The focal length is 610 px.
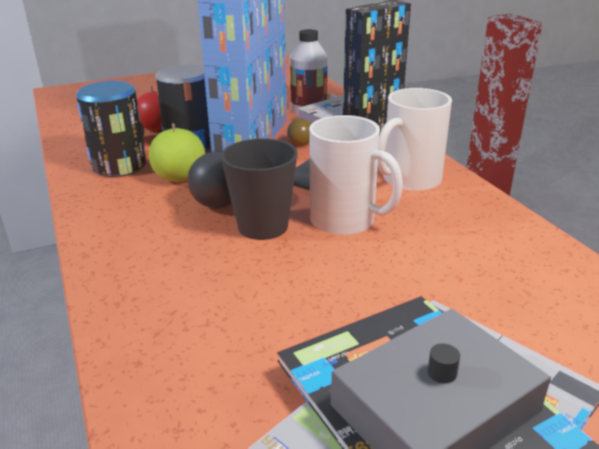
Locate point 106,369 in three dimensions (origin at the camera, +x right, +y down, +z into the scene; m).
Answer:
(-0.160, 0.120, 0.501)

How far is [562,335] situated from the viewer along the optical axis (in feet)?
1.742

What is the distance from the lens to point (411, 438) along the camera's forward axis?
1.214ft

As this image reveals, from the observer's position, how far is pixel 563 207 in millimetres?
2274

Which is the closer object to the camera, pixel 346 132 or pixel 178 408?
pixel 178 408

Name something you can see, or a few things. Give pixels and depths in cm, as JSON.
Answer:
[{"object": "can", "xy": [111, 127], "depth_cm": 76.6}, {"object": "box", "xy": [374, 58], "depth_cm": 83.4}, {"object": "cap", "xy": [444, 363], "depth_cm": 39.9}, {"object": "mug", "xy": [347, 175], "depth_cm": 63.8}]

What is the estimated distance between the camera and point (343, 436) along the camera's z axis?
0.414m

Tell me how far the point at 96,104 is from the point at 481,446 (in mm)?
588

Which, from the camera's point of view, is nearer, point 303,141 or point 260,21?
point 260,21

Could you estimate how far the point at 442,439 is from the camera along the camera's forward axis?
36.9cm

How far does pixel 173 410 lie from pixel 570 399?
0.978 ft

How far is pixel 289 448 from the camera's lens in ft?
1.371

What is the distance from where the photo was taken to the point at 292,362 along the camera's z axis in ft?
1.558

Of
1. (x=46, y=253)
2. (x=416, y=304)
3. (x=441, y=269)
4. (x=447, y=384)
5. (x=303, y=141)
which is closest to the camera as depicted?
(x=447, y=384)

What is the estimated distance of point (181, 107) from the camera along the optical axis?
823 millimetres

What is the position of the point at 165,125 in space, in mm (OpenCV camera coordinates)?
(-188, -138, 850)

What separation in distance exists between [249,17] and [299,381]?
18.62 inches

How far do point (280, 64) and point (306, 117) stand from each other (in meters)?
0.090
